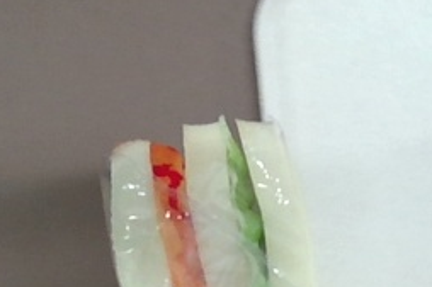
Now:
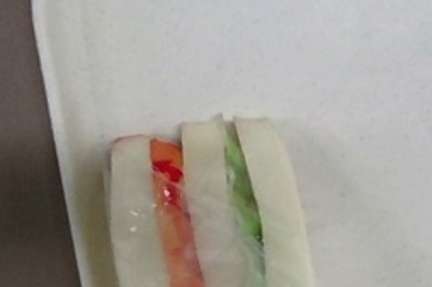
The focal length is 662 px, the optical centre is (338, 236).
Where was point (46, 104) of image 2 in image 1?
[252, 86]
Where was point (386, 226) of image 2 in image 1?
out of view
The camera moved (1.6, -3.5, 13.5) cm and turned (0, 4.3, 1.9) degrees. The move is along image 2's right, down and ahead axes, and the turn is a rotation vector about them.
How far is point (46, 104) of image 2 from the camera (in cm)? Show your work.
Match in image 1: (252, 86)
Lens distortion: small
With the camera's turn undone = (252, 86) rotated by (0, -4.3, -1.9) degrees = (196, 88)
Shift in x = 196 - 46 = 150 px
Pixels from centre = 196 - 338 = -142 px
Depth = (focal length * move right - pixels from centre * move ahead) / shift = (662 * 1.6 - (-142) * 13.5) / 150 = (1059.2 - (-1917)) / 150 = 2976.2 / 150 = 19.8 cm
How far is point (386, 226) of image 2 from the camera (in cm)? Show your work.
Match in image 1: out of view, so can't triangulate
Depth by eye: about 21.5 cm
